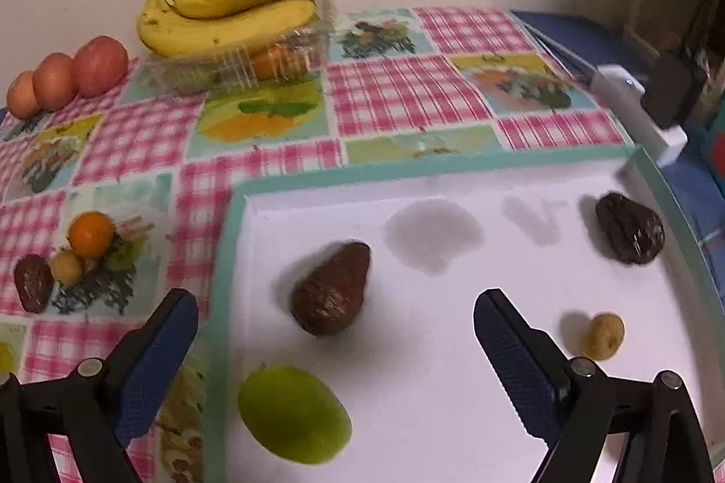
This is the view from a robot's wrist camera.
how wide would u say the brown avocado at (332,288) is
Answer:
29 millimeters.
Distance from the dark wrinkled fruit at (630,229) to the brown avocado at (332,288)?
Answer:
173 millimeters.
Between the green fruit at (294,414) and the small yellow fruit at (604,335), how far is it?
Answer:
146 millimeters.
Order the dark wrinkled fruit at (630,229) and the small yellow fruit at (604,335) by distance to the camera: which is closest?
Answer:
The small yellow fruit.
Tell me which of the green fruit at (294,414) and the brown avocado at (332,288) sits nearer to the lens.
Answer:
The green fruit.
